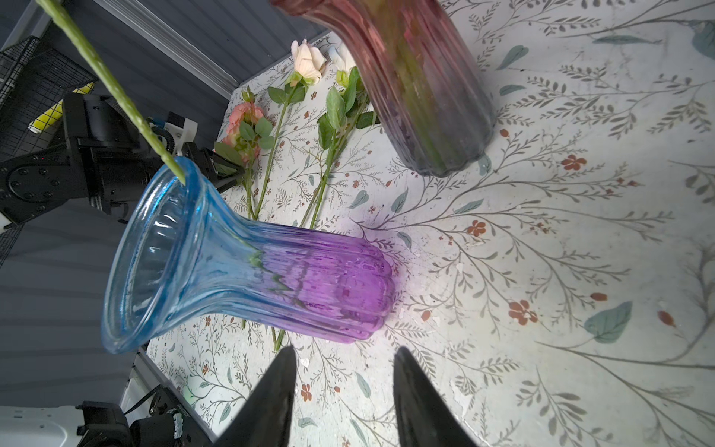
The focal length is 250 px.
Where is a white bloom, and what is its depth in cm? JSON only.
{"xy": [309, 61], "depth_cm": 46.9}
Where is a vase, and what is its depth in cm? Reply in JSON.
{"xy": [199, 261], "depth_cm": 11.9}
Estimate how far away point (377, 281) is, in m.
0.24
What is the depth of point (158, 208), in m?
0.17
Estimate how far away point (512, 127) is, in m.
0.25
